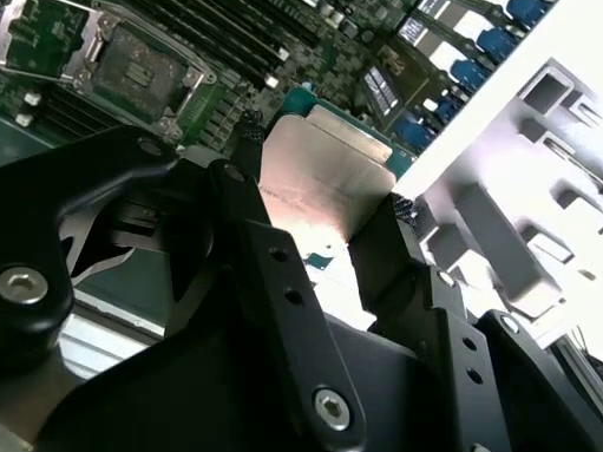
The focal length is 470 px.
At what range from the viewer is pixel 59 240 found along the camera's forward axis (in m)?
0.071

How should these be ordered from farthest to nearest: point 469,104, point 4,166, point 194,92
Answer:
point 194,92
point 469,104
point 4,166

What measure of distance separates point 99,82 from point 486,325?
0.341 metres

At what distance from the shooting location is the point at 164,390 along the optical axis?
0.207ft

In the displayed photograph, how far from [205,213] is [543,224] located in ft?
1.463

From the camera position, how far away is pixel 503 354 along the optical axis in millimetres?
107

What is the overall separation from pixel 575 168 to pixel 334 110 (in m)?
0.386

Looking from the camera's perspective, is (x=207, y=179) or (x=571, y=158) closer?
(x=207, y=179)

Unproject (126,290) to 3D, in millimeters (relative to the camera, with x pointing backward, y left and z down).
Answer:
(-307, 116, 43)

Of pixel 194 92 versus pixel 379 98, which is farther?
pixel 194 92

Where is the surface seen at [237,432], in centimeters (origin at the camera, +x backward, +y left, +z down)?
(-6.3, 0.9, 2.8)

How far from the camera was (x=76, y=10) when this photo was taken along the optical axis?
32.6cm

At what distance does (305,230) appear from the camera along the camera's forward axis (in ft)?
0.500

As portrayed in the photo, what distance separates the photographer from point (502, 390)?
0.343ft

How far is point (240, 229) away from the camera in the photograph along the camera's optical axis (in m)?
0.088

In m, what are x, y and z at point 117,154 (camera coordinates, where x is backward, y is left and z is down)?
(-0.096, 0.038, -0.015)

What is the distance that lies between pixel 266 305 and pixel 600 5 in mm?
217

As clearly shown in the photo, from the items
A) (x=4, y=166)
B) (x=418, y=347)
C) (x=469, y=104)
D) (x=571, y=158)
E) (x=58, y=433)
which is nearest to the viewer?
(x=58, y=433)

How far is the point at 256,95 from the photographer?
1.207ft

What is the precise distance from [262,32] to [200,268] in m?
0.288

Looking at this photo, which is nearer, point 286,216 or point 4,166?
point 4,166

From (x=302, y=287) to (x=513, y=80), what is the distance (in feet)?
0.614

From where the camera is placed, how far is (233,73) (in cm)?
35.8
